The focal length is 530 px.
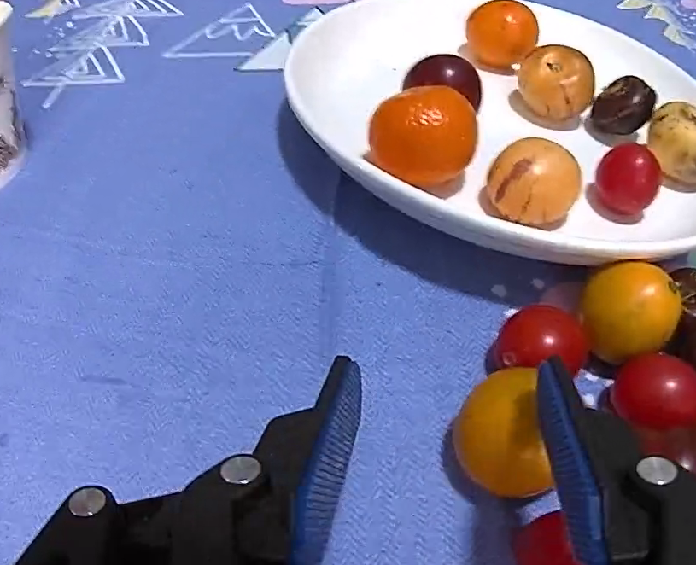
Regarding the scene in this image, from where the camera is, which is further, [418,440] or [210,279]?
[210,279]

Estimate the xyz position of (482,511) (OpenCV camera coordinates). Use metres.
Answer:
(0.038, 0.069, 0.143)

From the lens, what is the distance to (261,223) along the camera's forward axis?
218mm

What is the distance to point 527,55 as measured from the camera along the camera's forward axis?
0.944 ft

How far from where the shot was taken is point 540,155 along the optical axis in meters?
0.192

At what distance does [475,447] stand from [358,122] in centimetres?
17.8

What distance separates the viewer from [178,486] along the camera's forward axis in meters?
0.146

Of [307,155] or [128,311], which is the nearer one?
[128,311]

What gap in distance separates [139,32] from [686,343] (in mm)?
399

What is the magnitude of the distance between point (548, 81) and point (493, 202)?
0.100 m

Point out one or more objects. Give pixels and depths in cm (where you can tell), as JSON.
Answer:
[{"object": "white oval plate", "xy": [319, 90]}, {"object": "yellow tomato", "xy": [499, 436], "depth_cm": 12.7}]

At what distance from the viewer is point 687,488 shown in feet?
0.216

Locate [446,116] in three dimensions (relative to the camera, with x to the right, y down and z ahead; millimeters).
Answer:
(37, -65, 195)

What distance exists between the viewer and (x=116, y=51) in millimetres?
325

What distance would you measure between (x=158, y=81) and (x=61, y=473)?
23.8 cm

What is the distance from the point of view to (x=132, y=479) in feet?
0.479

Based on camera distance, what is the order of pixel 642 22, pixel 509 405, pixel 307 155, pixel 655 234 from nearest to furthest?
pixel 509 405, pixel 655 234, pixel 307 155, pixel 642 22

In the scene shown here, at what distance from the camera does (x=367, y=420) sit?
0.163 m
